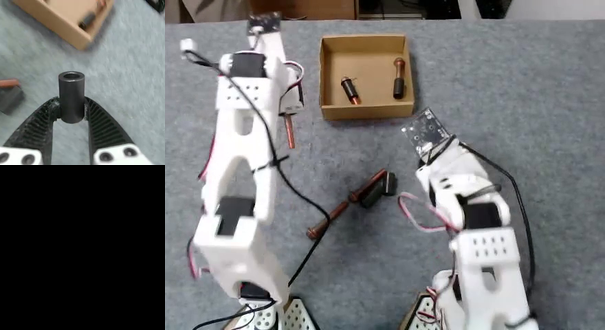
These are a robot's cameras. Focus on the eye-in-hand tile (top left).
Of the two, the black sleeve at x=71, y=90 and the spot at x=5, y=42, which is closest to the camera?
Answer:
The black sleeve at x=71, y=90
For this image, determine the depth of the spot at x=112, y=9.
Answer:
31.9 cm
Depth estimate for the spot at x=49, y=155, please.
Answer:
8.9 cm
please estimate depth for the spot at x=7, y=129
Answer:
19.2 cm
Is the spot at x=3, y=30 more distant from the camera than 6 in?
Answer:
Yes
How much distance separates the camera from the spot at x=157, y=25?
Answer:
35.7 cm
